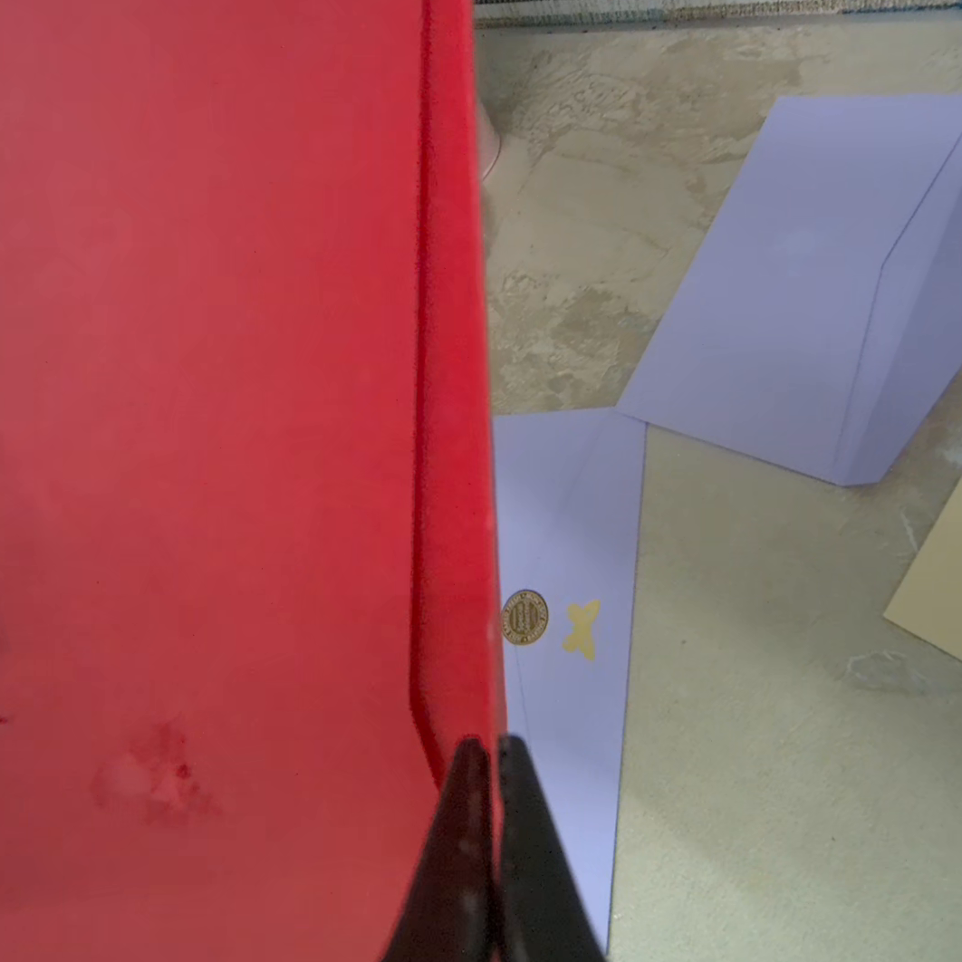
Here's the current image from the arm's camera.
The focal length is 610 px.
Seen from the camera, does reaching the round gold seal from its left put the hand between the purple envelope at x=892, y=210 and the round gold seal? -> no
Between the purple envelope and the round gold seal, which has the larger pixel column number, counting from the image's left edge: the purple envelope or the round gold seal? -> the purple envelope
